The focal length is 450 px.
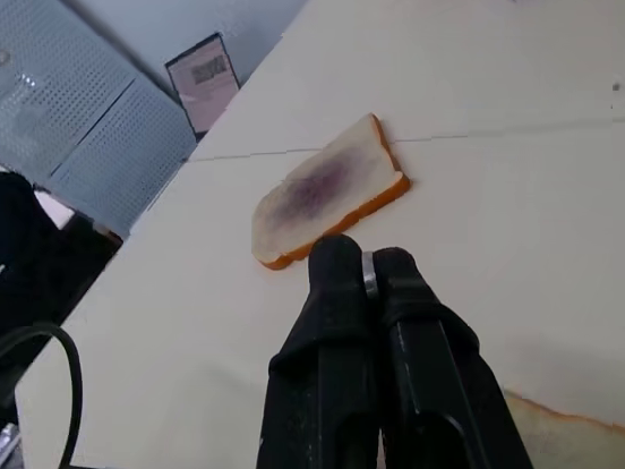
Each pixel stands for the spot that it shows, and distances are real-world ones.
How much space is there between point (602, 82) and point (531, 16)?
11.3 centimetres

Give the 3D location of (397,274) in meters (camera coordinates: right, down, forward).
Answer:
(0.016, 0.008, 0.084)

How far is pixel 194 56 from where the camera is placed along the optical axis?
1.059m

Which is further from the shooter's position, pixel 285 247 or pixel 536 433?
pixel 285 247

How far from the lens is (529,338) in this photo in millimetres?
184

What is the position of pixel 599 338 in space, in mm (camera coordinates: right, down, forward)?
(109, 39, 167)

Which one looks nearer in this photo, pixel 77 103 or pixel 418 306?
pixel 418 306

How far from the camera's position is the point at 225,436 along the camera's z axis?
26.9 centimetres

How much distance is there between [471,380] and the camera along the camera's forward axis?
0.212 ft

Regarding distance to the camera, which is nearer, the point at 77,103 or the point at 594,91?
the point at 594,91

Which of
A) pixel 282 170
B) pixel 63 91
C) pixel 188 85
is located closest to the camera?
pixel 282 170

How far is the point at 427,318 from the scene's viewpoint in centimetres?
7.0

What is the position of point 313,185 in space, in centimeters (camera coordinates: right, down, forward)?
(0.1, -3.9, 36.0)

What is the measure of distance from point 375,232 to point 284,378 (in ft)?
0.754

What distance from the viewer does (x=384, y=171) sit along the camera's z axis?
0.304 meters

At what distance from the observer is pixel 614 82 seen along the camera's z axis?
0.236 m

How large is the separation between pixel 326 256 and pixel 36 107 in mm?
1613

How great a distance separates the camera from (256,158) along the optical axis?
1.686 feet

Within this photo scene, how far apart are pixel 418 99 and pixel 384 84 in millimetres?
64

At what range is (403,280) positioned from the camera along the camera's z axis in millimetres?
81

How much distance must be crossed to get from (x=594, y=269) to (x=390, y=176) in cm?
14.2

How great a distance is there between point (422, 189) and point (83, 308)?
0.507 m

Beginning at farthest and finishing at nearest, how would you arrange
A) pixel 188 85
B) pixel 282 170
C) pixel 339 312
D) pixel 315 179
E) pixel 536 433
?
pixel 188 85, pixel 282 170, pixel 315 179, pixel 536 433, pixel 339 312
